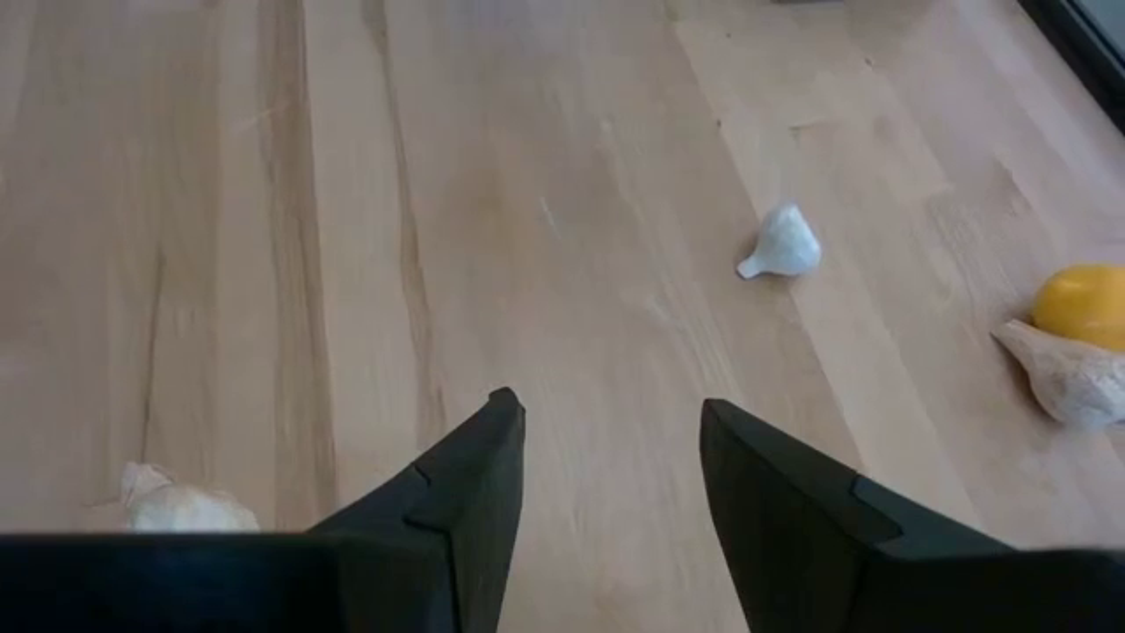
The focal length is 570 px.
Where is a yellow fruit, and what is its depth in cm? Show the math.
Position in the image: (1080, 301)
Endpoints: (1078, 266), (1078, 340)
Size in the image = 340 - 266 = 74 px
Actual size ≈ 3.9 cm
Distance from the camera = focal length × actual size / size in the image = 570 × 3.9 / 74 = 30.0 cm
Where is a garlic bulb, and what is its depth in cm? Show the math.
Position in the image: (786, 252)
Endpoints: (739, 270), (809, 230)
Size in the image = √((809 - 739)² + (270 - 230)²) = 81 px
Actual size ≈ 4.0 cm
Distance from the camera = focal length × actual size / size in the image = 570 × 4.0 / 81 = 28.1 cm
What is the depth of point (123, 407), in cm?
23.5
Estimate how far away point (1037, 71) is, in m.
0.42
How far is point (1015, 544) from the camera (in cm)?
26.1
